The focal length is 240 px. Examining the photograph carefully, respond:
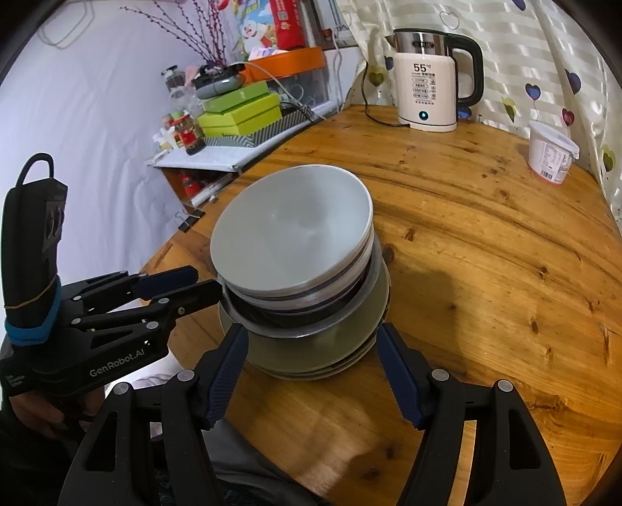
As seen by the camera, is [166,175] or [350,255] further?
[166,175]

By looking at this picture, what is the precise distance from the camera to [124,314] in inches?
4.10

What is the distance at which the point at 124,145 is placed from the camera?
730 mm

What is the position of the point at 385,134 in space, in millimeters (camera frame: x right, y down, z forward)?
(156, -272, 429)

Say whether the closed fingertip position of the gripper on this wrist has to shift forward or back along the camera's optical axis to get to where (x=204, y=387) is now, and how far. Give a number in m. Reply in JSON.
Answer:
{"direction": "back", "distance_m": 0.060}

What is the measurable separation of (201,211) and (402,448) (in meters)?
0.432

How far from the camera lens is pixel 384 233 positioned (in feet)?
0.852

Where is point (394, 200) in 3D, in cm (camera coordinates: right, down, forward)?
(11.0, -8.3, 29.1)

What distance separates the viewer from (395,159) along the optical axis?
1.165ft

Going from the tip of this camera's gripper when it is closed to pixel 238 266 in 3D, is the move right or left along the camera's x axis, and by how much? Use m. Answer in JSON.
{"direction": "left", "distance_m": 0.047}

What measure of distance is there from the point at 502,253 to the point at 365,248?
19.1 cm

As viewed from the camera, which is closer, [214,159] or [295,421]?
[295,421]

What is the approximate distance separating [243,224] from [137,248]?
113.8 centimetres

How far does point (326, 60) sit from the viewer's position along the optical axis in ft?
1.932

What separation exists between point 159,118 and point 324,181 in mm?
1124

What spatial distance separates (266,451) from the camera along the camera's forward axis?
0.147m

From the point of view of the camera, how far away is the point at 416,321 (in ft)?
0.621

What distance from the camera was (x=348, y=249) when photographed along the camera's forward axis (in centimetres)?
12.8

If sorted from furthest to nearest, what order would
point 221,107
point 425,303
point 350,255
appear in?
point 221,107 → point 425,303 → point 350,255

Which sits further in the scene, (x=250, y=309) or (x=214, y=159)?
(x=214, y=159)

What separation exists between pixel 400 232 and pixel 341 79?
0.706 metres

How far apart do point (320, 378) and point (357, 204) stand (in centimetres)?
13.7

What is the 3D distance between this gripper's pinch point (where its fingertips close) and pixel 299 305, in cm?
1.6

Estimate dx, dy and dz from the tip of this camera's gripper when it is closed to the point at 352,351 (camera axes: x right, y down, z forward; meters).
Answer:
(0.028, 0.024, 0.027)

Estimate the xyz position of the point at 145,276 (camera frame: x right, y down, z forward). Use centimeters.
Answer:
(-13.1, 0.9, 15.7)

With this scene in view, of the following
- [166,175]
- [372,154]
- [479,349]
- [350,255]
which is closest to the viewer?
[350,255]

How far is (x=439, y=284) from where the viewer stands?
0.204m
